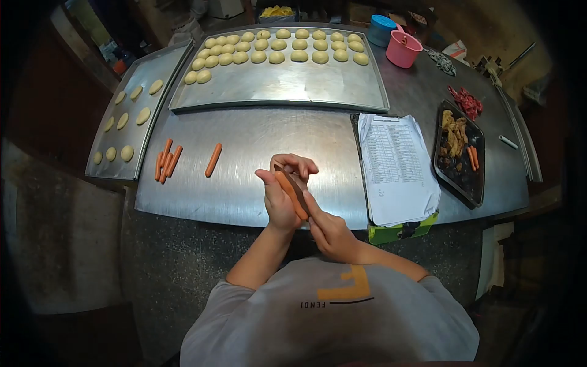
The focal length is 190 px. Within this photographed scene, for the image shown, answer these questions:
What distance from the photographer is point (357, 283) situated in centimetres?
22.9

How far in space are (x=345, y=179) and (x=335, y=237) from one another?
8.21 inches

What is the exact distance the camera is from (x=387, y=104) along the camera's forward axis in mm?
481

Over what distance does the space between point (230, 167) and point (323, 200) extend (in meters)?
0.24

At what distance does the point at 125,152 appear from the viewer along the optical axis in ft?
1.54

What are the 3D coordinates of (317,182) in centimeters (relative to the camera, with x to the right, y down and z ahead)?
(5.7, -0.2, 44.6)

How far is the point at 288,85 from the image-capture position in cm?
52.5

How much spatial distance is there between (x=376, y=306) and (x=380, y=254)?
14.4cm

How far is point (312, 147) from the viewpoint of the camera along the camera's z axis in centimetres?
47.1

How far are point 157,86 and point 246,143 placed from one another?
0.53 metres

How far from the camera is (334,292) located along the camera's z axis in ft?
0.72

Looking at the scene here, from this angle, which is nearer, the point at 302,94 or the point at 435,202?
the point at 435,202

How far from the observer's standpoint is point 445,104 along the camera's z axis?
47.4 centimetres

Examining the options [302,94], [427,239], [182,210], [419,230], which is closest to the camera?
[419,230]

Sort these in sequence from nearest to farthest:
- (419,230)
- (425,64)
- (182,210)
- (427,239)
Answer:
1. (419,230)
2. (182,210)
3. (425,64)
4. (427,239)

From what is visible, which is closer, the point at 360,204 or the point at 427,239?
the point at 360,204

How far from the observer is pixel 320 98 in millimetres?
507

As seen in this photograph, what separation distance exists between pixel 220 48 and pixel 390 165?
74.7 centimetres

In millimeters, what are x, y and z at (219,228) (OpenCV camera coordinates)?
(-559, 345, 1333)

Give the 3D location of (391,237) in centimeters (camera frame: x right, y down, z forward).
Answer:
(24.2, 13.3, 40.5)

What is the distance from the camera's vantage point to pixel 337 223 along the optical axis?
28.2 cm

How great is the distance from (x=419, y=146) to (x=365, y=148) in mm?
183

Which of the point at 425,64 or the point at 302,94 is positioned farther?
the point at 425,64
